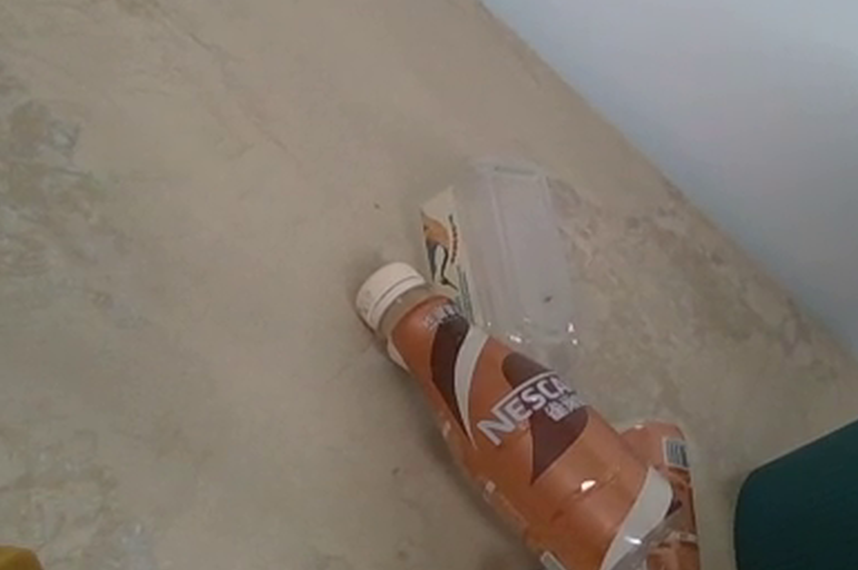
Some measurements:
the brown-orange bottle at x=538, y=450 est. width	5.2cm
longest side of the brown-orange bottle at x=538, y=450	16.6cm
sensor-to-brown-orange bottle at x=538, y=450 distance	33.4cm
